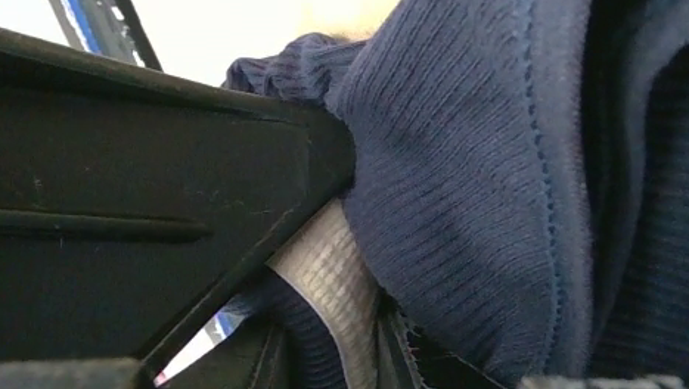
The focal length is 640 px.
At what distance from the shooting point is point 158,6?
211mm

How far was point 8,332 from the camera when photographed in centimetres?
8.9

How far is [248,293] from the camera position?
0.386 feet

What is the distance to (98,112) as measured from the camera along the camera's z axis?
3.80 inches

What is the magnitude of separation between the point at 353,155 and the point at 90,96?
0.155ft

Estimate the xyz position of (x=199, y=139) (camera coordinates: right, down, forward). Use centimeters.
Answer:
(-2.4, -0.9, 10.6)

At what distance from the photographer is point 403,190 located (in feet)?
0.352

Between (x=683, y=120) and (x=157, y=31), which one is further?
(x=157, y=31)

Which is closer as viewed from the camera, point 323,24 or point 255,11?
point 323,24

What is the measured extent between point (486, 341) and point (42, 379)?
80 millimetres

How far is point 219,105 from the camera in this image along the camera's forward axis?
10.6 cm

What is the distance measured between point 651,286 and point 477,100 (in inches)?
1.32

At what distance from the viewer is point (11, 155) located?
0.089 metres

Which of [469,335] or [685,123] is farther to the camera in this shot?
[469,335]

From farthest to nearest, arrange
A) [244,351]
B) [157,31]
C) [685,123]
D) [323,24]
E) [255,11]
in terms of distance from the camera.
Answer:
[157,31]
[255,11]
[323,24]
[244,351]
[685,123]

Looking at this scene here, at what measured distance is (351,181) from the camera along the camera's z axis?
120 mm

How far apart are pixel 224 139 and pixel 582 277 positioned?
0.197ft

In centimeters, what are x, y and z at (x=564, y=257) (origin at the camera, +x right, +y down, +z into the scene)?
(2.9, 0.8, 8.4)

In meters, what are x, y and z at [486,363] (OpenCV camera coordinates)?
(0.022, 0.027, 0.104)

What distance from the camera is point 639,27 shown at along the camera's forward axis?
71 millimetres

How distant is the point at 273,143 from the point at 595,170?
0.179 ft

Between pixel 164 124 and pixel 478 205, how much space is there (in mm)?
51

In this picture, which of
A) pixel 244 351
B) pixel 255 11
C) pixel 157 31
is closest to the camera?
pixel 244 351
